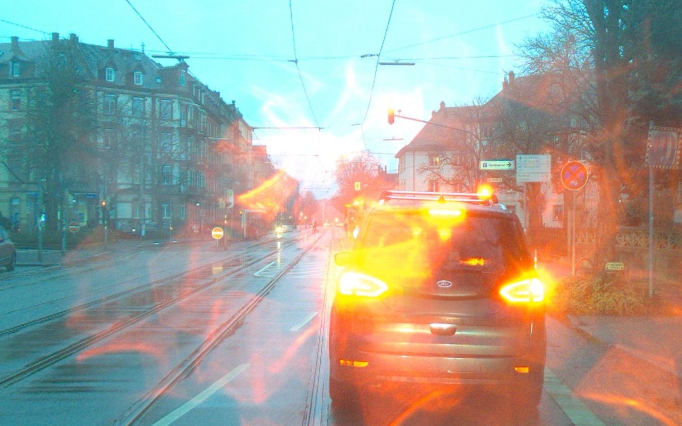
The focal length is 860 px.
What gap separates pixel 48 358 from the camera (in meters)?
10.2

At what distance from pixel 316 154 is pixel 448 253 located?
42.8 m

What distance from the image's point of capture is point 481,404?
6.65 meters

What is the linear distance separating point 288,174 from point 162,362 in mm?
39437

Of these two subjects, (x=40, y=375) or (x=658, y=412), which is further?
(x=40, y=375)

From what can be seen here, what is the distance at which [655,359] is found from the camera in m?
10.4

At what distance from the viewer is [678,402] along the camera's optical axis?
7.92 m

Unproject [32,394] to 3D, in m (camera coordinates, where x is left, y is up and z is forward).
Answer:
(2.81, -1.59, 8.09)

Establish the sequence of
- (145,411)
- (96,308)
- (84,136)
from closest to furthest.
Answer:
(145,411)
(96,308)
(84,136)

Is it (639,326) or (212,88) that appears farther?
(212,88)

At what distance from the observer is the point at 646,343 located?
1195 cm

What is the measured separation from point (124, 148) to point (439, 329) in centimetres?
6093

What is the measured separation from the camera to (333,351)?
675 centimetres

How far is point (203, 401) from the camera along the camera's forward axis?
7591 millimetres

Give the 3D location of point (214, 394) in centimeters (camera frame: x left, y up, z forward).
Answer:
(114, -158, 794)

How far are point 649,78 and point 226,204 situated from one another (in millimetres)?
30978

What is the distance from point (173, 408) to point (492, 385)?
108 inches

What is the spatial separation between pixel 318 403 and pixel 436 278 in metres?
1.29

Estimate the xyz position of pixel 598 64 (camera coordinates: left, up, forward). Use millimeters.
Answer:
(-4767, 2627, 15681)

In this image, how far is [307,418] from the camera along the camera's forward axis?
656 centimetres

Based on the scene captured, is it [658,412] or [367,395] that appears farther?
[658,412]

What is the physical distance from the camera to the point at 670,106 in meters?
20.2

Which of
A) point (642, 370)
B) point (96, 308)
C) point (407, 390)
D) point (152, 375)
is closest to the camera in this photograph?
point (407, 390)
